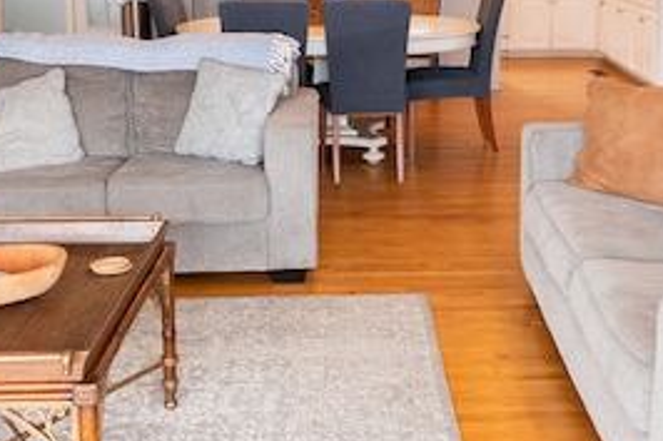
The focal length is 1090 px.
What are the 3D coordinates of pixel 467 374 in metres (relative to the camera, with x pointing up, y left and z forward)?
(-0.47, -0.42, 3.37)

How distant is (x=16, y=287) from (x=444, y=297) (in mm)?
1906

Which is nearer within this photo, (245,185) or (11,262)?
(11,262)

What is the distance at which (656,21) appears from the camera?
7.80 meters

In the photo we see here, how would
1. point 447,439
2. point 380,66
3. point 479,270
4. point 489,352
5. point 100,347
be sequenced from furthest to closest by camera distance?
point 380,66
point 479,270
point 489,352
point 447,439
point 100,347

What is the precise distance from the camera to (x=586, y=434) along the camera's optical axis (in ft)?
9.79

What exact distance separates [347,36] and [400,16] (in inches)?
10.8

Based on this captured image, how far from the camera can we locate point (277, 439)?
299 centimetres

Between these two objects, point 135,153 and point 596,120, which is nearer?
point 596,120

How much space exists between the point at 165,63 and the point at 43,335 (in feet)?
7.54

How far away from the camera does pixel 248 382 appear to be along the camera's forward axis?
11.0ft

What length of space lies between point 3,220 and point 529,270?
1.71m

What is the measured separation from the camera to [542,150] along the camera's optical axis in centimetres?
379

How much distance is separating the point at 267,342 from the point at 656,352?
5.41 ft

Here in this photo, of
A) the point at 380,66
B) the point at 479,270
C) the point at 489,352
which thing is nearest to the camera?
the point at 489,352

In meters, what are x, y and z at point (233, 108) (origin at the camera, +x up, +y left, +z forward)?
(0.43, 0.37, 4.18)

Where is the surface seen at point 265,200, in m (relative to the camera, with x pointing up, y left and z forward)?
(0.08, 0.24, 4.01)

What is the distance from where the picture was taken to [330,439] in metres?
2.98

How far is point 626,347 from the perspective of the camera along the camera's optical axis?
244cm

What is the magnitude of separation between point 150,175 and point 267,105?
52cm

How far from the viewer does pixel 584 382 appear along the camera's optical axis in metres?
2.87

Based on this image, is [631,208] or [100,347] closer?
[100,347]

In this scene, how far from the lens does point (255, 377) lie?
3.38 meters
